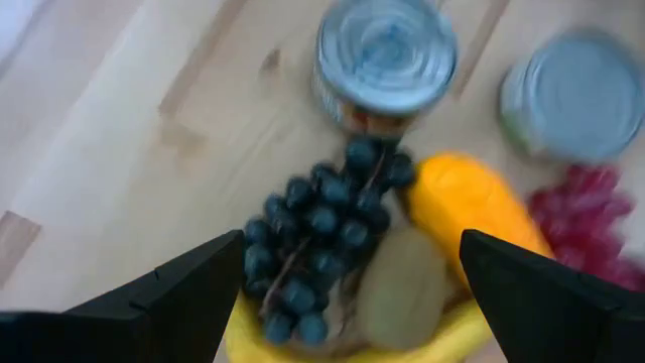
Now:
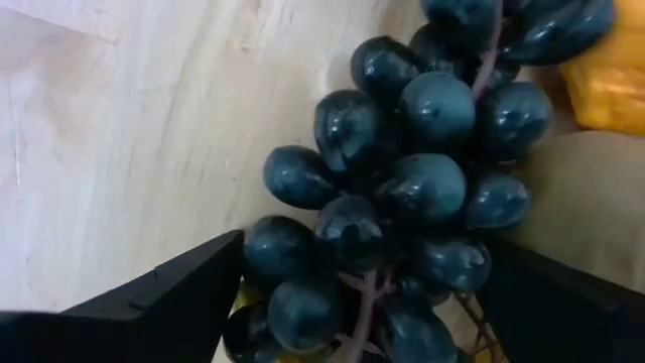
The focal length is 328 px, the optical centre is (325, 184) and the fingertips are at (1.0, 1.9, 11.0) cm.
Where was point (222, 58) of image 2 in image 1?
[257, 158]
